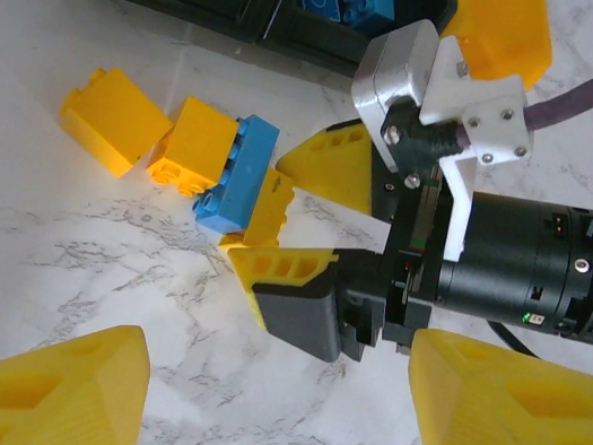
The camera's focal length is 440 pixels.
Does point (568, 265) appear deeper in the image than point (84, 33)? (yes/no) no
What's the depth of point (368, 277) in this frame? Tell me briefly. The depth of point (368, 277) is 0.170 metres.
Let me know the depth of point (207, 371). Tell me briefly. The image puts point (207, 371) at a depth of 0.250 metres.
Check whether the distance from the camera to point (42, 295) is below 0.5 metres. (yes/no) yes
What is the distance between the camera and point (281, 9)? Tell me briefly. Point (281, 9) appears at a camera distance of 0.246 metres.
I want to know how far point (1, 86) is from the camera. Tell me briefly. Point (1, 86) appears at a camera distance of 0.203 metres.
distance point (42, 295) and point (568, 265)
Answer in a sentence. The real-world distance between point (42, 295) and point (568, 265) is approximately 0.229 metres.
